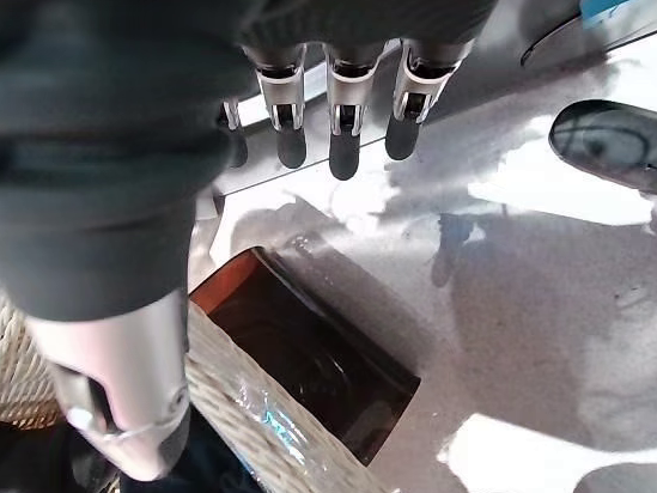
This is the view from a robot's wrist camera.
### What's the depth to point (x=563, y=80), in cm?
Roughly 44.9 cm.

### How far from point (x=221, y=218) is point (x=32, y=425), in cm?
~48.6 cm

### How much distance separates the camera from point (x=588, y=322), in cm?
Around 44.3 cm.

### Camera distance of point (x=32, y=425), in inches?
I'd say 10.3 in.

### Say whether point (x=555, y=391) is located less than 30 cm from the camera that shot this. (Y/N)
N

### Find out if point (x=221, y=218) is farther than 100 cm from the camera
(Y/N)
N

